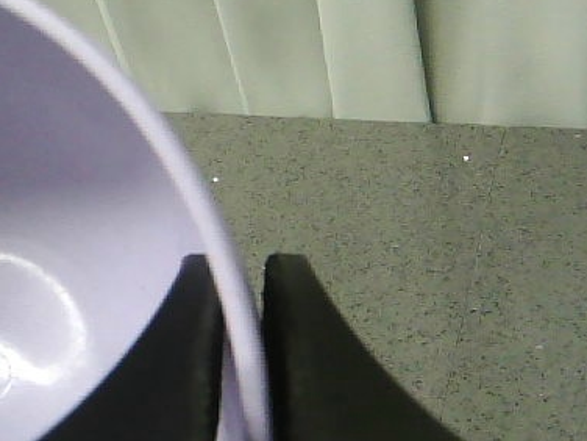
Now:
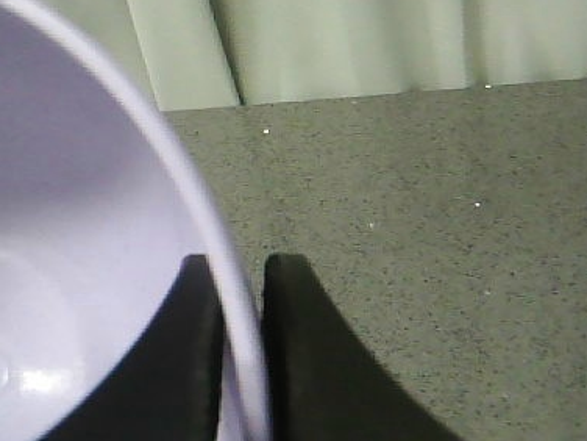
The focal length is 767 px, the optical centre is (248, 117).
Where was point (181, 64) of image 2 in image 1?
[370, 72]
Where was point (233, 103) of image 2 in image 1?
[423, 120]
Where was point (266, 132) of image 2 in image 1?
[466, 159]
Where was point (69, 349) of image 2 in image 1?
moved
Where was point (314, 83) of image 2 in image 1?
[526, 107]
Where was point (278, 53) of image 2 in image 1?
[486, 69]
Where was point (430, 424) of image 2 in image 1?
on the gripper
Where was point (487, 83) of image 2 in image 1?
out of view
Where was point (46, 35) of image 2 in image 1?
moved
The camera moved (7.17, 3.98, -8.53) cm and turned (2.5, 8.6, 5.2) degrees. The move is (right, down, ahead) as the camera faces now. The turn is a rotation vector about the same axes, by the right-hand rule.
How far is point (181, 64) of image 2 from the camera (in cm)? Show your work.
Match in image 1: (370, 72)
Lens distortion: small
With the camera's turn undone = (370, 72) rotated by (-2.5, -8.6, -5.2) degrees = (251, 100)
Parallax in x = 251 - 181 = 70 px
Pixels from centre = 251 - 248 = 3 px
Depth = (focal length * move right - pixels from centre * move ahead) / parallax = (767 * 7.17 - 3 * (-8.53)) / 70 = (5499.39 - (-25.59)) / 70 = 5524.98 / 70 = 78.9 cm
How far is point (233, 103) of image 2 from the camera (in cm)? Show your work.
Match in image 1: (423, 120)
Lens distortion: small
With the camera's turn undone = (423, 120) rotated by (-2.5, -8.6, -5.2) degrees = (306, 143)
Parallax in x = 306 - 233 = 73 px
Pixels from centre = 306 - 248 = 58 px
Depth = (focal length * move right - pixels from centre * move ahead) / parallax = (767 * 7.17 - 58 * (-8.53)) / 73 = (5499.39 - (-494.74)) / 73 = 5994.13 / 73 = 82.1 cm
